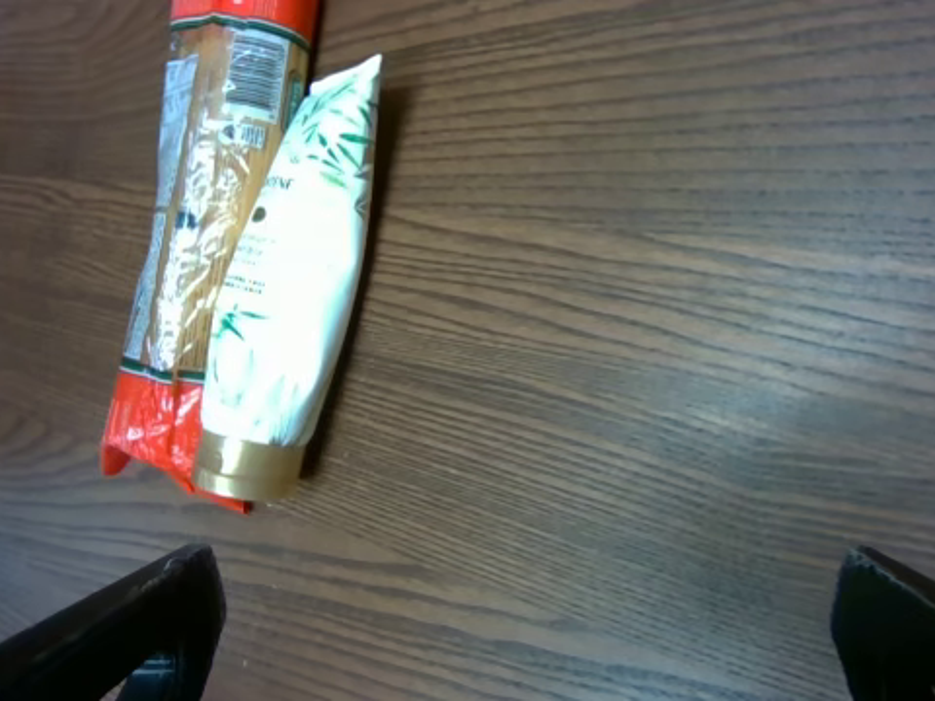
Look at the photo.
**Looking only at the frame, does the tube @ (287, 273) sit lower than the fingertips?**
no

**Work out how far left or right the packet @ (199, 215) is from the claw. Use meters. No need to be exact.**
0.16 meters to the left

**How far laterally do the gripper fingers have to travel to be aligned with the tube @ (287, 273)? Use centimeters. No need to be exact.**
11 centimeters to the left

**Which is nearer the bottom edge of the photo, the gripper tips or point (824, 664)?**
point (824, 664)

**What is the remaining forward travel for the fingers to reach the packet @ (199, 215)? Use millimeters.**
approx. 238 millimeters

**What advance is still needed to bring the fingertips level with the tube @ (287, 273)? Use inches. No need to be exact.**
approx. 8 inches

